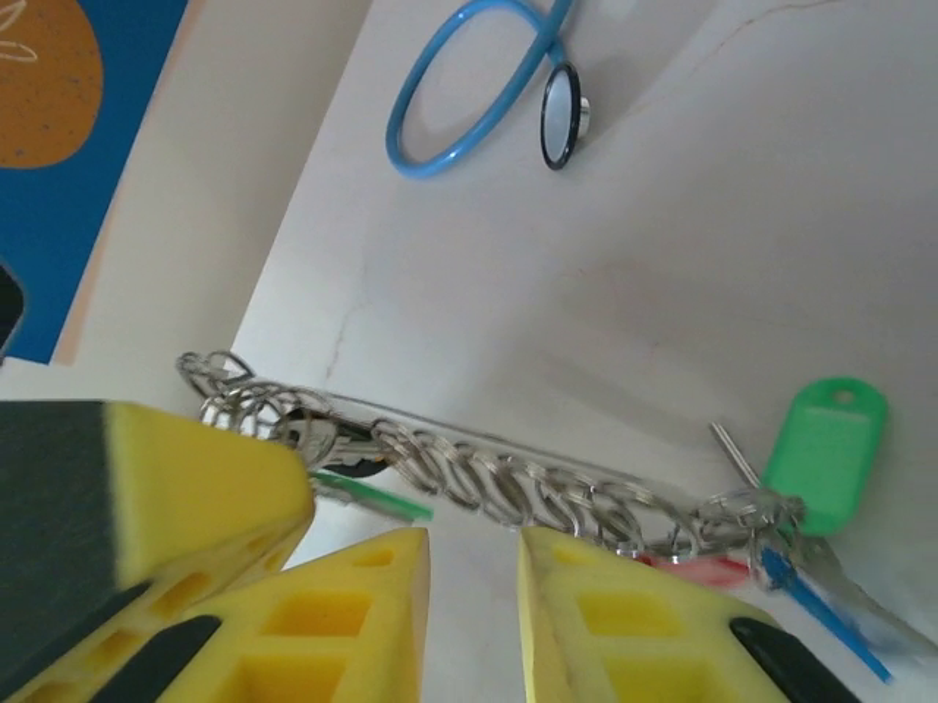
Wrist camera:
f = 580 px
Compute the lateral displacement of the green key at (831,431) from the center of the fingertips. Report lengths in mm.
right: 97
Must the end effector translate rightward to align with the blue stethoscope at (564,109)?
yes
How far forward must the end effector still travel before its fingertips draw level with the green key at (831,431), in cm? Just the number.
6.1
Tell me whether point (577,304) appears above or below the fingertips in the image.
above
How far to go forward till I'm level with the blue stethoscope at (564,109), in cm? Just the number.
20.9
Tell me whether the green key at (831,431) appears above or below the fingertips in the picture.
above
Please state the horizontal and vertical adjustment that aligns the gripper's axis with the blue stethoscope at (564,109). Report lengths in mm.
right: 41; up: 54
